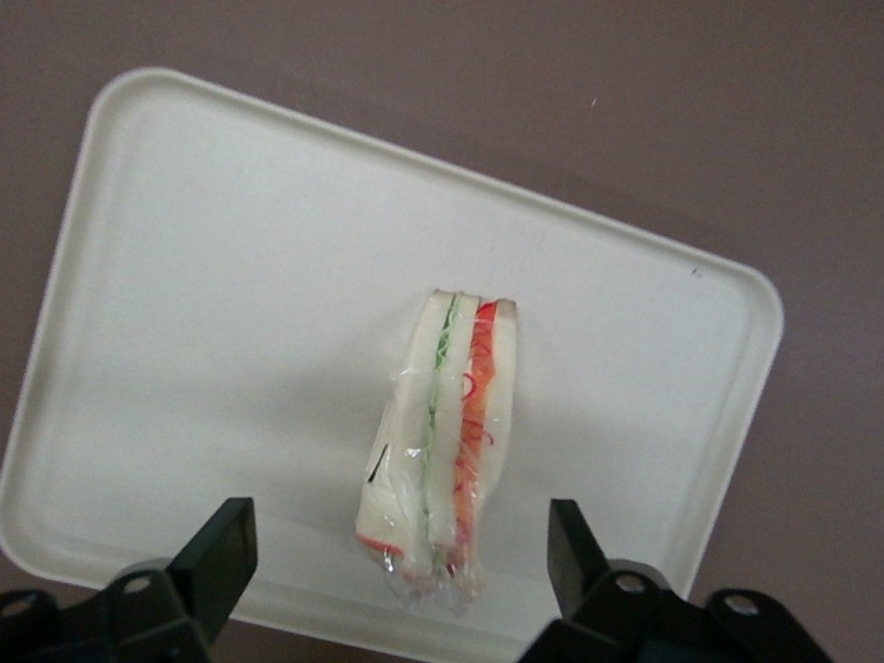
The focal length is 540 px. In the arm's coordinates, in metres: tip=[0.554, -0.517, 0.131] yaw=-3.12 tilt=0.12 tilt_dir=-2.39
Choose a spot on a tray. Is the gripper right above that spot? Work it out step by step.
Tray: pixel (207, 276)
Where the gripper would land: (402, 438)
Error right in the picture ~ -0.098 m
Error up in the picture ~ 0.075 m
Picture right, in the arm's axes = (cos(yaw), sin(yaw)) = (cos(-3.12), sin(-3.12)) = (-1.000, -0.022)
Picture up, in the arm's axes = (-sin(yaw), cos(yaw)) = (0.022, -1.000)
Move = error right * picture right + error up * picture up = -0.098 * (-1.000, -0.022) + 0.075 * (0.022, -1.000) = (0.100, -0.073) m
Goal = tip + move = (0.554, -0.517) + (0.100, -0.073) = (0.654, -0.590) m
Length of the move = sqrt(0.100**2 + (-0.073)**2) = 0.124 m
Lined up (within 0.02 m)? 0.124 >= 0.02, so no
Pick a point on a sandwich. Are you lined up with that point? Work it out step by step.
Sandwich: pixel (449, 430)
Where the gripper would land: (402, 438)
Error right in the picture ~ 0.022 m
Error up in the picture ~ 0.004 m
Picture right, in the arm's axes = (cos(yaw), sin(yaw)) = (cos(-3.12), sin(-3.12)) = (-1.000, -0.022)
Picture up, in the arm's axes = (-sin(yaw), cos(yaw)) = (0.022, -1.000)
Move = error right * picture right + error up * picture up = 0.022 * (-1.000, -0.022) + 0.004 * (0.022, -1.000) = (-0.022, -0.004) m
Goal = tip + move = (0.554, -0.517) + (-0.022, -0.004) = (0.532, -0.521) m
Length of the move = sqrt((-0.022)**2 + (-0.004)**2) = 0.022 m
Lined up (within 0.02 m)? 0.022 >= 0.02, so no
